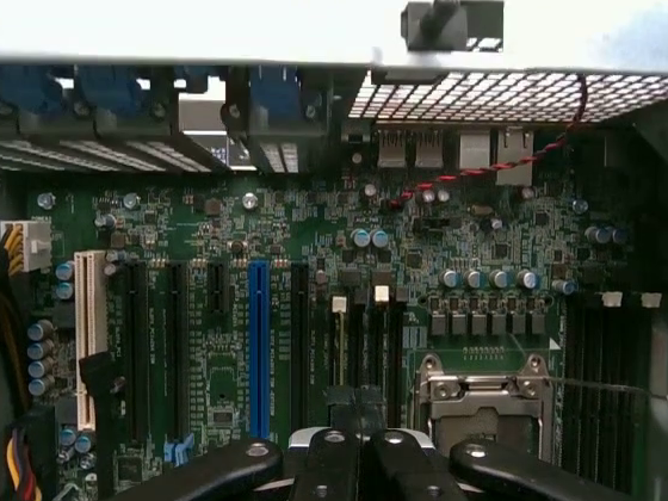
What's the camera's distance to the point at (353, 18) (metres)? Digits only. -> 0.087
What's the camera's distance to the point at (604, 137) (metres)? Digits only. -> 0.222
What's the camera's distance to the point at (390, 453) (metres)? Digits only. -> 0.098
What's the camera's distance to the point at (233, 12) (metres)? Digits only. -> 0.085
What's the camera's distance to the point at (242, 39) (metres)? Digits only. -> 0.086
